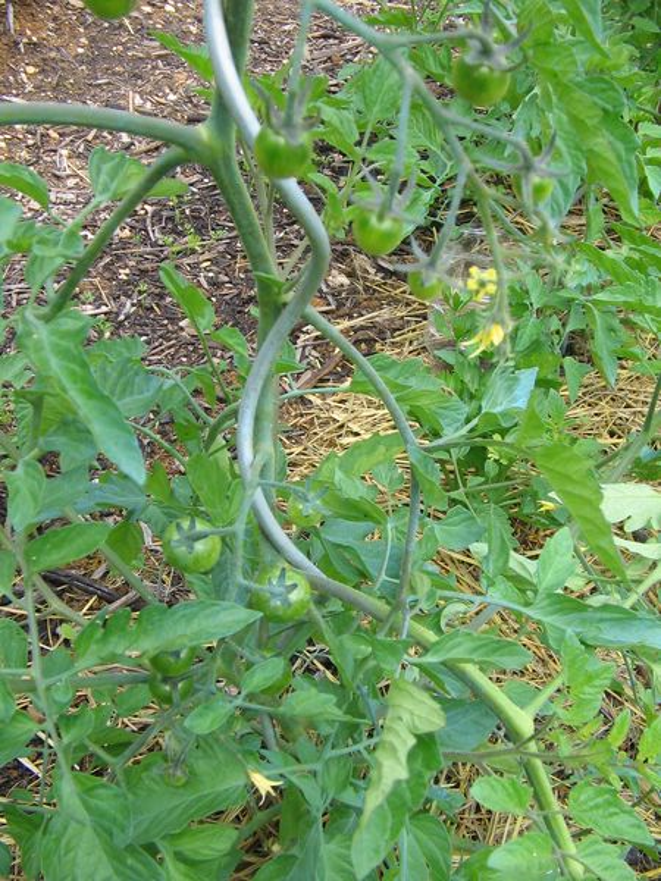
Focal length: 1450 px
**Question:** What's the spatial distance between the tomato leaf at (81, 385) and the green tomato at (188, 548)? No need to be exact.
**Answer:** approx 97 millimeters

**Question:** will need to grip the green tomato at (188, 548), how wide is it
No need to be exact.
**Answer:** Probably around 26 millimeters.

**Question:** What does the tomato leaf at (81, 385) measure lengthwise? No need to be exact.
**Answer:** About 80 millimeters.

